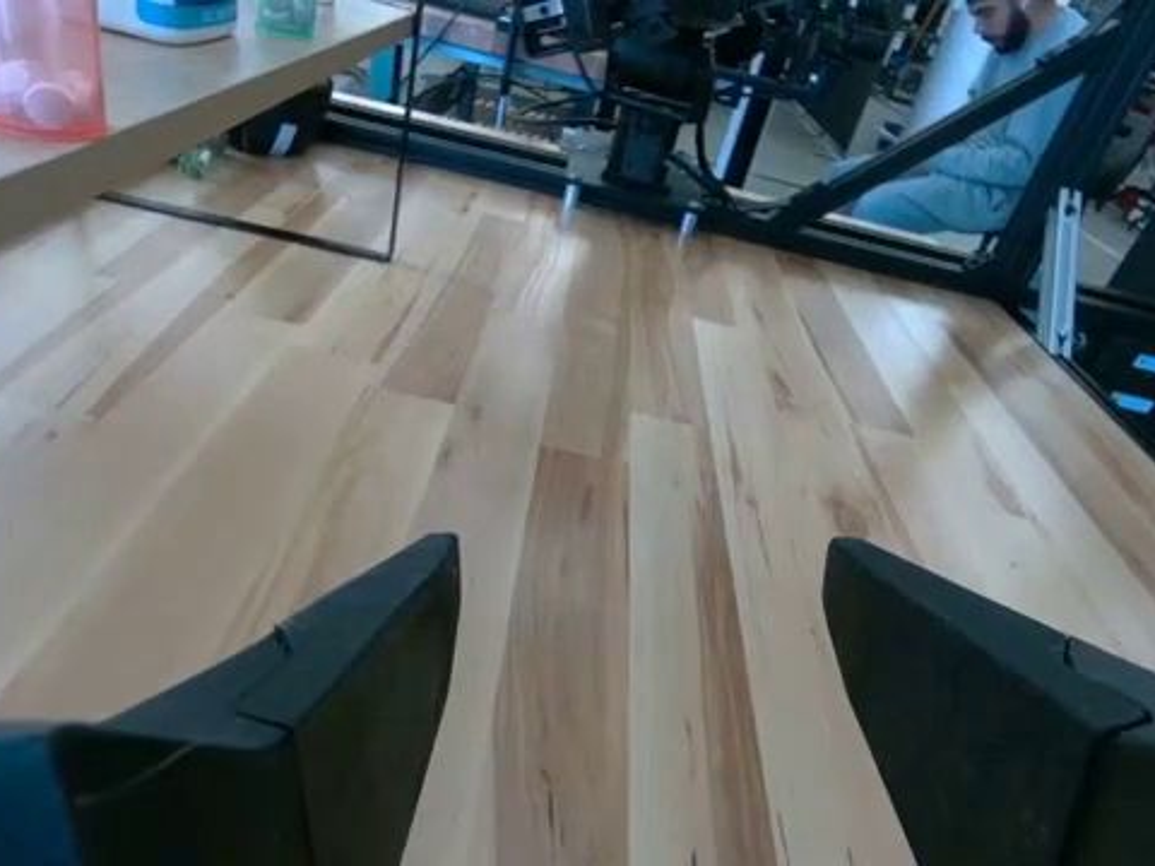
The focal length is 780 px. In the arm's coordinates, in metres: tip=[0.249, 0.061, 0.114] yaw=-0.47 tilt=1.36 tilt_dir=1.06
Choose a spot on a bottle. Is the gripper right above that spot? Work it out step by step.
Bottle: pixel (34, 39)
Where the gripper would land: below the picture
Gap right in the picture: about -0.128 m
Gap up in the picture: about 0.086 m
Picture right, in the arm's axes = (cos(yaw), sin(yaw)) = (cos(-0.47), sin(-0.47)) = (0.892, -0.453)
Picture up, in the arm's axes = (-sin(yaw), cos(yaw)) = (0.453, 0.892)
Move = gap right * picture right + gap up * picture up = -0.128 * (0.892, -0.453) + 0.086 * (0.453, 0.892) = (-0.075, 0.135) m
Goal = tip + move = (0.249, 0.061) + (-0.075, 0.135) = (0.174, 0.196) m
Length of the move = sqrt((-0.075)^2 + 0.135^2) = 0.154 m
Lined up (within 0.02 m)? 0.154 >= 0.02, so no
